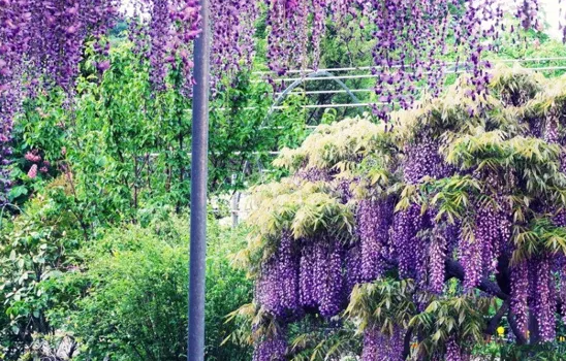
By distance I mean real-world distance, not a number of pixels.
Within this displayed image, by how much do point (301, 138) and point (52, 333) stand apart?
3748 mm

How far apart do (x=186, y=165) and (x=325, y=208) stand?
16.6 feet

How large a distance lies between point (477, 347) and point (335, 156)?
188cm

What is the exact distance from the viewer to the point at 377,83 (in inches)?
203

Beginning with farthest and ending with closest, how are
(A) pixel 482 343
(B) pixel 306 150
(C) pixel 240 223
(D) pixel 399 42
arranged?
1. (C) pixel 240 223
2. (B) pixel 306 150
3. (A) pixel 482 343
4. (D) pixel 399 42

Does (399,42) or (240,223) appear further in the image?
(240,223)

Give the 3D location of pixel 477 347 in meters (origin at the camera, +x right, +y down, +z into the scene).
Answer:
(1.26, 1.08, 7.05)

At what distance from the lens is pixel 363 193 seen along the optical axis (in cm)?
746

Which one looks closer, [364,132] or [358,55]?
[364,132]

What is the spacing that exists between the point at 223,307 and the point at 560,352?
11.1 ft

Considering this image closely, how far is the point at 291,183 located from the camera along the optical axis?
8367mm

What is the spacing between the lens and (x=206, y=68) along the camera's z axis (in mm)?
4184

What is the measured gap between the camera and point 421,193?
23.5 feet

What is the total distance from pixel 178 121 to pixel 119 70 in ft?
3.50

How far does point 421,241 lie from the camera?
284 inches

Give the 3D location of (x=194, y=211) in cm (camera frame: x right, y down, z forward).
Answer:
(-32, 12, 407)

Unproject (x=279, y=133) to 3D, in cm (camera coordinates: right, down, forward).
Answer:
(-4, -56, 1320)

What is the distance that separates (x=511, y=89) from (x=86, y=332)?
4624 mm

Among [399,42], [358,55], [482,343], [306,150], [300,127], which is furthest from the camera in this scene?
[358,55]

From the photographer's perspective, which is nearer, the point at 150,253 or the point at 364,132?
the point at 364,132

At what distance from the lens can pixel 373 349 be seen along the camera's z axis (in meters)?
7.18

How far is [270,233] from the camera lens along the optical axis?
308 inches

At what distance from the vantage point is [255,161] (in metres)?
13.3
